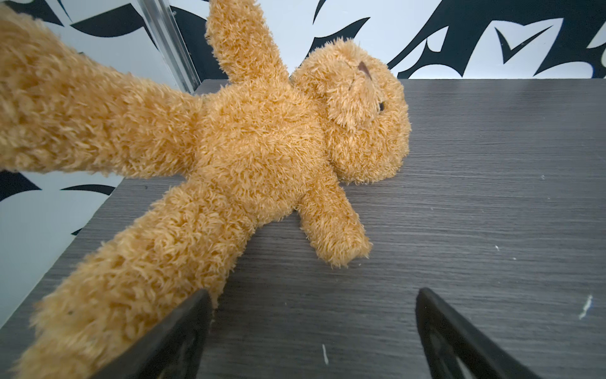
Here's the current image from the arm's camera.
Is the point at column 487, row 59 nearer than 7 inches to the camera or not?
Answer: no
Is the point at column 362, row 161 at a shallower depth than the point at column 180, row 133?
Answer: no
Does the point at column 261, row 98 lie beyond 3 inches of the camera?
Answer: yes
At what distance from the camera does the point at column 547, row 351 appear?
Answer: 5.4 inches
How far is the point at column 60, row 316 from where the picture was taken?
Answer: 3.3 inches
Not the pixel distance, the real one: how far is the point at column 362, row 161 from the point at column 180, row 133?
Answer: 5.7 inches
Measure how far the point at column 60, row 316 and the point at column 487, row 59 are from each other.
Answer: 22.8 inches
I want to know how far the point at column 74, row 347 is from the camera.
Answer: 3.1 inches
